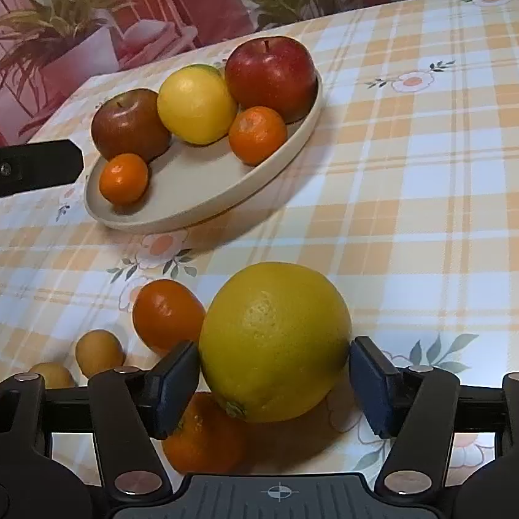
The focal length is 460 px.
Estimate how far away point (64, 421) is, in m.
0.082
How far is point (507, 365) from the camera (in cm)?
15.2
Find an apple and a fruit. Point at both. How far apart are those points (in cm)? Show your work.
Apple: pixel (269, 71), depth: about 28.2 cm
Fruit: pixel (276, 326), depth: about 12.7 cm
Gap across the image: about 13.3 cm
Depth gap = 28.2 - 12.7 = 15.5 cm
Straight-line distance = sqrt(gap across the image^2 + depth gap^2) = sqrt(13.3^2 + 15.5^2) = 20.4 cm
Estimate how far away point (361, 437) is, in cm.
15.9
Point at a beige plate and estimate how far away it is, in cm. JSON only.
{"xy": [194, 184], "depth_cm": 31.6}
